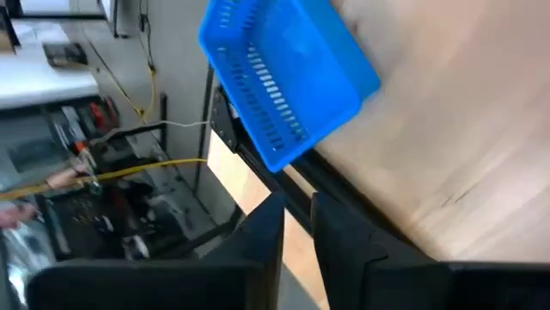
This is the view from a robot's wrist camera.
### camera to the loose basket seen at (288, 78) distance pls
It's roughly 28.6 centimetres from the lens.

### So which is further, the surface at (418, 165) or the surface at (309, 78)?
The surface at (309, 78) is more distant.

### Tell me the distance from the viewpoint to the surface at (471, 117).
The camera is 17.3 centimetres from the surface at (471, 117).

### distance the loose basket seen at (288, 78) and the surface at (408, 108)
My estimate is 12.8 centimetres.

### The surface at (288, 149) closer than the surface at (344, 21)? Return a boolean.
false

### Under 72 centimetres from the camera, the surface at (241, 46)? Return a boolean.
true

